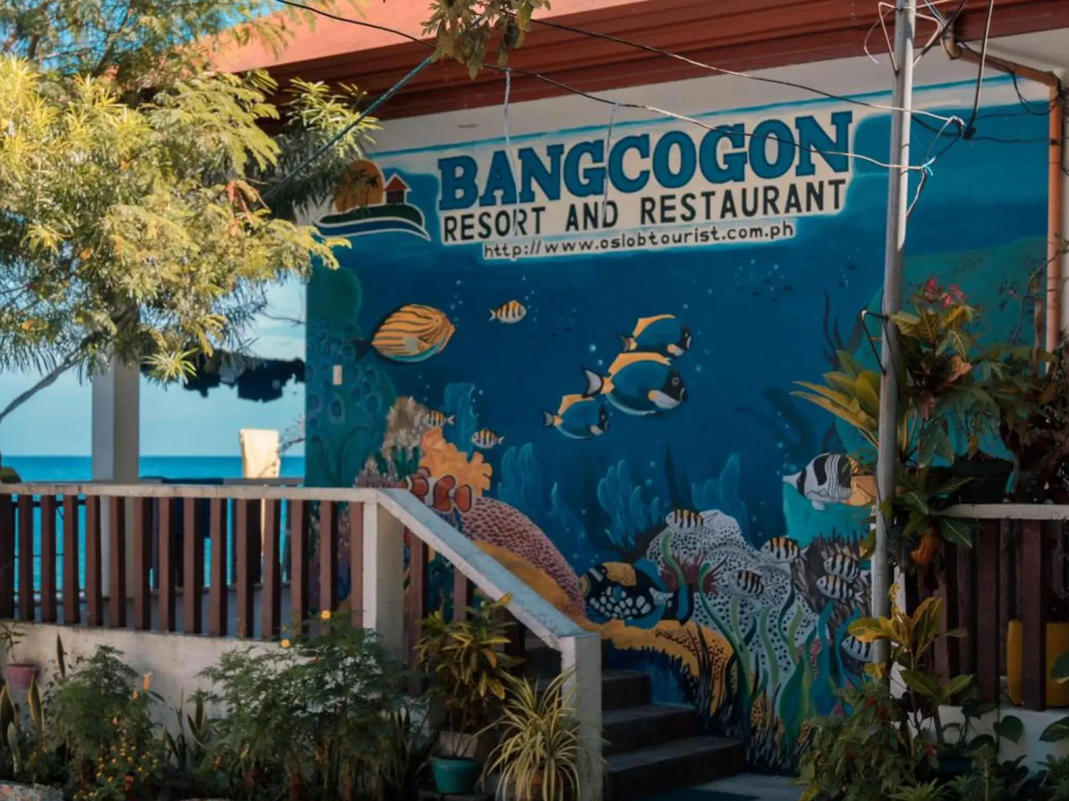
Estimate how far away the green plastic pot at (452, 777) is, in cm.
828.1
